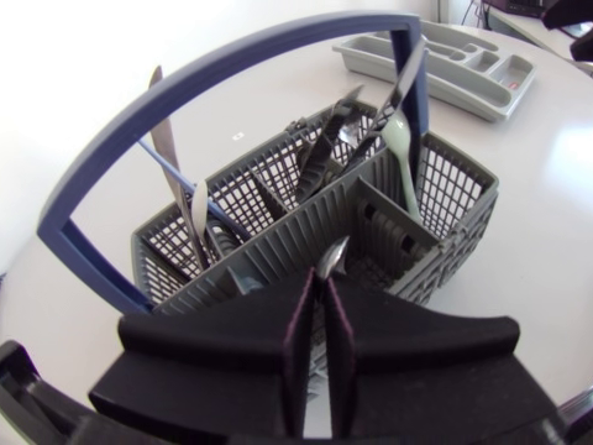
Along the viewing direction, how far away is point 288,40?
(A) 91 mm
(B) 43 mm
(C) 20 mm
(A)
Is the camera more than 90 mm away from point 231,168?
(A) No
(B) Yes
(B)
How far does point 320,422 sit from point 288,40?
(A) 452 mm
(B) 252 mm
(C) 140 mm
(B)
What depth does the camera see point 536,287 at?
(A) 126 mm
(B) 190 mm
(B)
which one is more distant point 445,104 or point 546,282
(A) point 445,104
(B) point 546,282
(A)
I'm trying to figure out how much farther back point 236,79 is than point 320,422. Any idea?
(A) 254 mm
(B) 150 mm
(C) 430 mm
(C)
